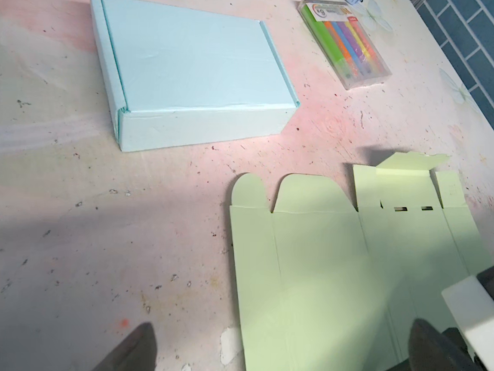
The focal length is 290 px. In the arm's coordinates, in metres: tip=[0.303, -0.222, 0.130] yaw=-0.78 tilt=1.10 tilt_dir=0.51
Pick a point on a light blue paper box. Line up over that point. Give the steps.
Light blue paper box: pixel (198, 84)
Spot straight below the gripper: (186, 350)
Gap right in the picture ≈ -0.028 m, after correcting for the viewing angle (in raw pixels, the point is right of the landing spot)
Gap up in the picture ≈ 0.168 m
Picture right, in the arm's axes = (cos(yaw), sin(yaw)) = (cos(-0.78), sin(-0.78)) = (0.711, -0.703)
Picture up, in the arm's axes = (-sin(yaw), cos(yaw)) = (0.703, 0.711)
Move = gap right × picture right + gap up × picture up = -0.028 × (0.711, -0.703) + 0.168 × (0.703, 0.711) = (0.098, 0.139) m
New position = tip + move = (0.303, -0.222) + (0.098, 0.139) = (0.401, -0.083) m
Length of the move = √(0.098² + 0.139²) = 0.170 m
Lined up before moving (within 0.02 m)? 0.170 ≥ 0.02, so no
